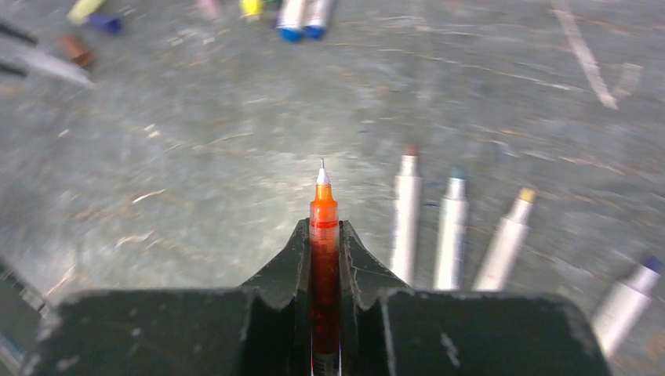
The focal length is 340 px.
1. i need the depth for the spot at pixel [454, 70]
(in centimeters)
approximately 21.1 centimetres
2. Estimate the camera's range to the spot at pixel [289, 167]. (in centimeters)
approximately 24.8 centimetres
3. Report the point-to-point distance between the spot at pixel [454, 70] and the spot at pixel [113, 211]. (in centimeters)
approximately 30.4 centimetres
4. The spot at pixel [245, 334] and the spot at pixel [113, 211]: which one is nearer to the camera?
the spot at pixel [245, 334]
5. What's the camera depth reading for the spot at pixel [484, 280] in centimeters?
approximately 20.3 centimetres
6. I'd like the distance from the camera to the spot at pixel [135, 38]. (in centimeters)
approximately 29.1 centimetres
7. Give the depth of the spot at pixel [198, 112] relative to the camera. (in centimeters)
approximately 27.2 centimetres
8. Tell me the distance between the spot at pixel [198, 112] and the spot at pixel [135, 38]. (in centimeters)
approximately 9.5 centimetres
